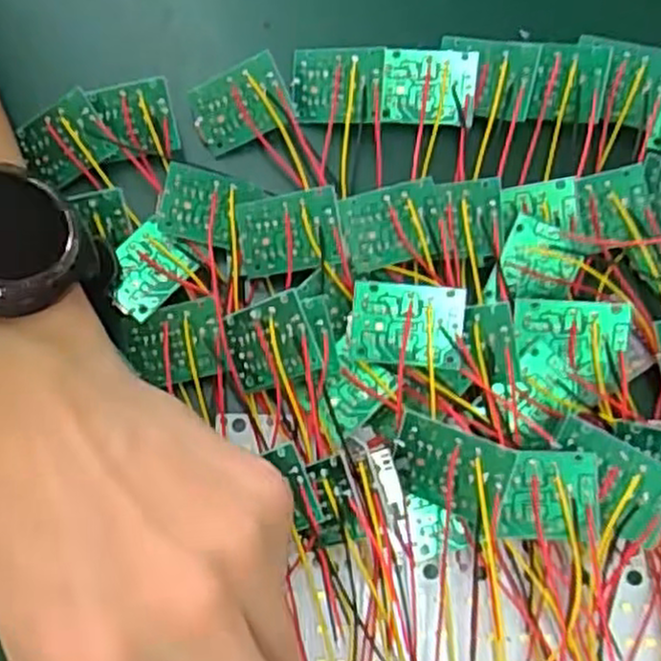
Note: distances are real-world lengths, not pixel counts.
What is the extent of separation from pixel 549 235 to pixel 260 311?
10.0 cm

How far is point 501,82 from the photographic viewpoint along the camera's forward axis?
0.898 ft

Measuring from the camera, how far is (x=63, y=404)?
20.1 cm

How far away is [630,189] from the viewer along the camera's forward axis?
0.26m

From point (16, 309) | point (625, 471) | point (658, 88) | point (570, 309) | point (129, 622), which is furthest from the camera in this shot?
point (658, 88)

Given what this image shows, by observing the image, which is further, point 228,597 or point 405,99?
point 405,99

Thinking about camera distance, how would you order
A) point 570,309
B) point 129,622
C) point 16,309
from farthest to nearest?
point 570,309
point 16,309
point 129,622

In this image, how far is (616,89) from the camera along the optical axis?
0.28 metres

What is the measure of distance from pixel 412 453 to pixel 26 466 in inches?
4.49

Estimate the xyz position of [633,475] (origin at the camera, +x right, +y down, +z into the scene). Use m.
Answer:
(0.085, 0.041, 0.224)

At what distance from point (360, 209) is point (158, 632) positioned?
14.9 cm

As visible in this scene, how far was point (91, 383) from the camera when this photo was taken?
209 millimetres

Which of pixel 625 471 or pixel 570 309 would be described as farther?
pixel 570 309

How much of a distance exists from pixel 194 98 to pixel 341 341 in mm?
106

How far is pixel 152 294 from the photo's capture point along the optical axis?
25.4cm

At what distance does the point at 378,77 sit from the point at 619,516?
164 mm

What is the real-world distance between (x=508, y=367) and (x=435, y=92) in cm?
10.4

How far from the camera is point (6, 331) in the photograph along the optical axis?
20.5 cm

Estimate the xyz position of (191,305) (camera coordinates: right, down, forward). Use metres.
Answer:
(-0.047, -0.009, 0.250)

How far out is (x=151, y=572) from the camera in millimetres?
171

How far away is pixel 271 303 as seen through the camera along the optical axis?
0.23m

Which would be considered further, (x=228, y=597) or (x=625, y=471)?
(x=625, y=471)

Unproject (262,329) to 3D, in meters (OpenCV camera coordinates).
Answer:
(-0.022, -0.001, 0.238)
